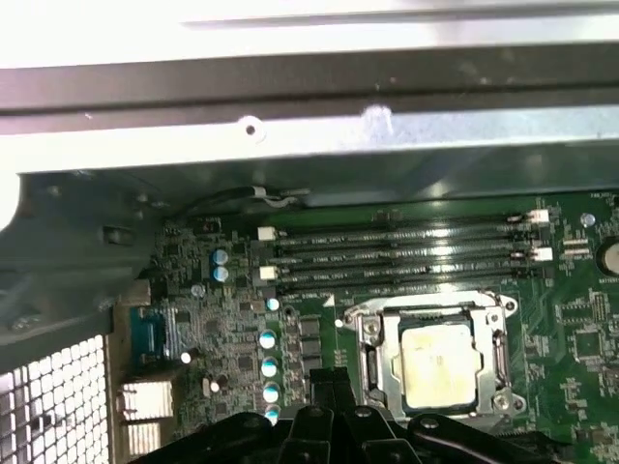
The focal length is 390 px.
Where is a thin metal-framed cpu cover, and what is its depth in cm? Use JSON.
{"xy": [435, 311], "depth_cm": 21.3}
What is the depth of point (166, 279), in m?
0.213
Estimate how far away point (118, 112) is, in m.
0.067
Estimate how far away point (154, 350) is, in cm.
20.5
